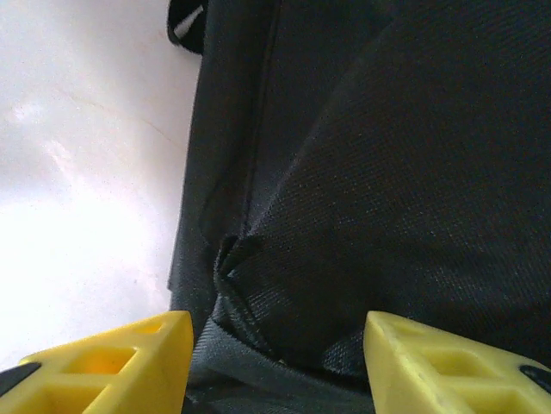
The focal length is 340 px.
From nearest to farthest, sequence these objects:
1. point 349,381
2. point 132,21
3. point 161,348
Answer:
1. point 161,348
2. point 349,381
3. point 132,21

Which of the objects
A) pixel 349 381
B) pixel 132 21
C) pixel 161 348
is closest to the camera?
pixel 161 348

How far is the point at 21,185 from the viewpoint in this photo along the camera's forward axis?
0.610 ft

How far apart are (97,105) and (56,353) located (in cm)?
14.8

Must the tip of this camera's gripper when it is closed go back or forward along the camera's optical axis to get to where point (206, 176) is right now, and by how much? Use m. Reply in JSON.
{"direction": "forward", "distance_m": 0.025}

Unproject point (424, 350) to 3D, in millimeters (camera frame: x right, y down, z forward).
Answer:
(31, 30, 70)

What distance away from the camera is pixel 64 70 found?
17.7 cm

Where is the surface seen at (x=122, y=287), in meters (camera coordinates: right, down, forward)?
(-0.088, 0.047, 0.195)

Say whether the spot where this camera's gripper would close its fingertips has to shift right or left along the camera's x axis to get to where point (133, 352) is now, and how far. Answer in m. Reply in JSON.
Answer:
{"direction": "left", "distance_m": 0.031}

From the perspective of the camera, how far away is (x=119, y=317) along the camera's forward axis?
7.80 inches

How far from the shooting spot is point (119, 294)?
7.72 inches

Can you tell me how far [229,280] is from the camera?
0.111 metres

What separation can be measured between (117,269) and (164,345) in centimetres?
13.8

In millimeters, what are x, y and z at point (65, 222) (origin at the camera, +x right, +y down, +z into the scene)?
(-117, 8, 189)

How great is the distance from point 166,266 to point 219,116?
111 mm

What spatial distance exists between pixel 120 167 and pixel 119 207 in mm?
22

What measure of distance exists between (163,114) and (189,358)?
0.433 feet

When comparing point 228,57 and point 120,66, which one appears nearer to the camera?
point 228,57

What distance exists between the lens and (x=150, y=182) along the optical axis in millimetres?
186

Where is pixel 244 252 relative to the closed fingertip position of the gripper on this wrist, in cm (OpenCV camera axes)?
(-1.1, -1.9, 1.4)

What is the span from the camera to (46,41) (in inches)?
6.87

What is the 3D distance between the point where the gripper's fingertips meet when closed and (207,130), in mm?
68

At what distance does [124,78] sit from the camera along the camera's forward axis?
17.7 centimetres

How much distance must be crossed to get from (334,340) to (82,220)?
0.154 metres

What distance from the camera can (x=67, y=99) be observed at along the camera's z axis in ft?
0.587

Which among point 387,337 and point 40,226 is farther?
point 40,226

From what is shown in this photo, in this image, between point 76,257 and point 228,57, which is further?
point 76,257
